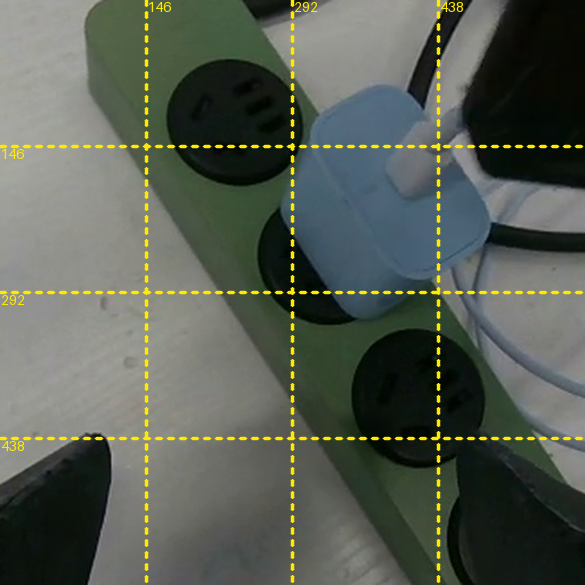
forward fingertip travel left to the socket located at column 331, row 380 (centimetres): 3.2
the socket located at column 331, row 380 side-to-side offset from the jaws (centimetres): 1.0 right
